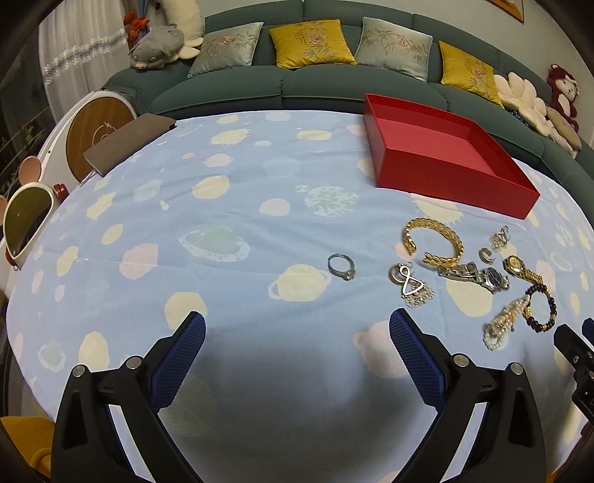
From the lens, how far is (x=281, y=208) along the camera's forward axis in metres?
0.215

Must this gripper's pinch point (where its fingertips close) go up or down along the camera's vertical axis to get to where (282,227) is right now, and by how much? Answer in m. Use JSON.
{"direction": "up", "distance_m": 0.054}

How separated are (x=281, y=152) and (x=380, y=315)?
0.234 metres

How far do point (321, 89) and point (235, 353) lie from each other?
93.3 centimetres

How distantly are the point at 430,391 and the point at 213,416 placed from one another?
0.121 metres

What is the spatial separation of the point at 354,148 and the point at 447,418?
1.025 ft

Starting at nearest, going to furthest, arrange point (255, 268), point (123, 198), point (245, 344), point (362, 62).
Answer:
point (245, 344), point (255, 268), point (123, 198), point (362, 62)

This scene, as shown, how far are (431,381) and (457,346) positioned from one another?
9.4 centimetres

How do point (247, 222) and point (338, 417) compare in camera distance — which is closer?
point (338, 417)

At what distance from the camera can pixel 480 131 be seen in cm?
29.3

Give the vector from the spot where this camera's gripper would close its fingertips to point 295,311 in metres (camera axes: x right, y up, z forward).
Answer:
(-0.002, -0.007, 0.021)

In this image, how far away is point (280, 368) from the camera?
12.8cm

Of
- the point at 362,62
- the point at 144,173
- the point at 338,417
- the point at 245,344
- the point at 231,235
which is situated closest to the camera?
the point at 338,417

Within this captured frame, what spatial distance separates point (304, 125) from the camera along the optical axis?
34.6 centimetres

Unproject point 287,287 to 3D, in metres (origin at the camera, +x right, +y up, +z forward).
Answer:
(-0.008, -0.027, 0.164)

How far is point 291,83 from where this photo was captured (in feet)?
2.488

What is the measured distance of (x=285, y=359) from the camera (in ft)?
0.433

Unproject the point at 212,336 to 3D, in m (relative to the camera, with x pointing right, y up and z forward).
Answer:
(-0.058, -0.059, 0.141)

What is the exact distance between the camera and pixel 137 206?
0.233m

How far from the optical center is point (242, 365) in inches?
5.09

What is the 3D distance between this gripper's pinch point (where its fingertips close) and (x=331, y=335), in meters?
0.031

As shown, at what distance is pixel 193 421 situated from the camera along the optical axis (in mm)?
103

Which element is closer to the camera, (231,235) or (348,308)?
(348,308)

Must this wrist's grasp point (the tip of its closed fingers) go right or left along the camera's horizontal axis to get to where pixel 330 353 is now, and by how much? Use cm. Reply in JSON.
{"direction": "right", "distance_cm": 2.1}

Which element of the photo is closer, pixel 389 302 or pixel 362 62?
pixel 389 302

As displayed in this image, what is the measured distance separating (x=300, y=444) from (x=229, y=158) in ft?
1.027

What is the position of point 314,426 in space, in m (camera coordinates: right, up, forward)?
(0.009, -0.102, 0.105)
